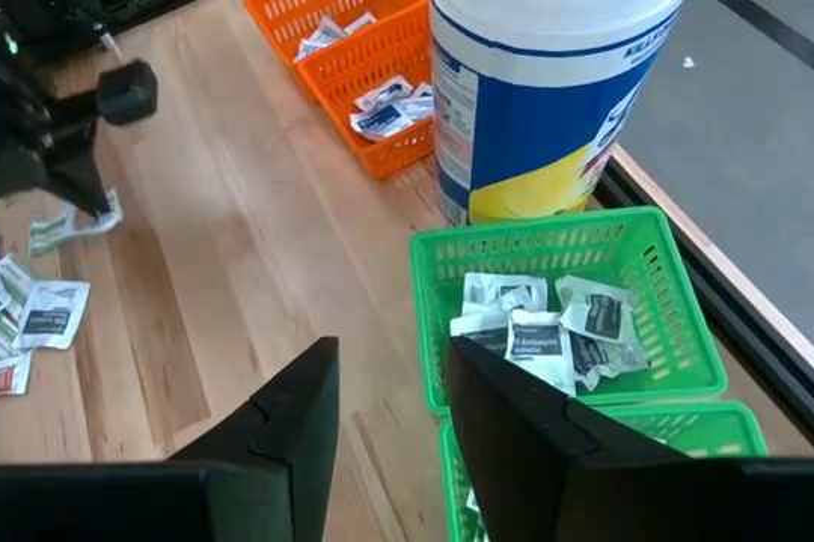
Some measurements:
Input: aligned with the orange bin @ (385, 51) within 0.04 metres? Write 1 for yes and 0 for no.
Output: 0
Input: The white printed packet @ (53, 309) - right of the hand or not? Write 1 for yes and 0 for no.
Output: 0
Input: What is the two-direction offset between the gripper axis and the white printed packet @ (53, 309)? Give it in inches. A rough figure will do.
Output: 10 inches left; 4 inches down
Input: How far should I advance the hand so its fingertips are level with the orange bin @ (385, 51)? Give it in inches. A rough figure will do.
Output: 14 inches
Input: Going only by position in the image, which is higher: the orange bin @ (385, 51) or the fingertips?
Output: the orange bin @ (385, 51)
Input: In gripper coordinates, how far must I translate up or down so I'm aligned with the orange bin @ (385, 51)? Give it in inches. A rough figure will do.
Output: 3 inches up
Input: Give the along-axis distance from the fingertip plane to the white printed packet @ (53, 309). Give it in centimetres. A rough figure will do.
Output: 26 centimetres
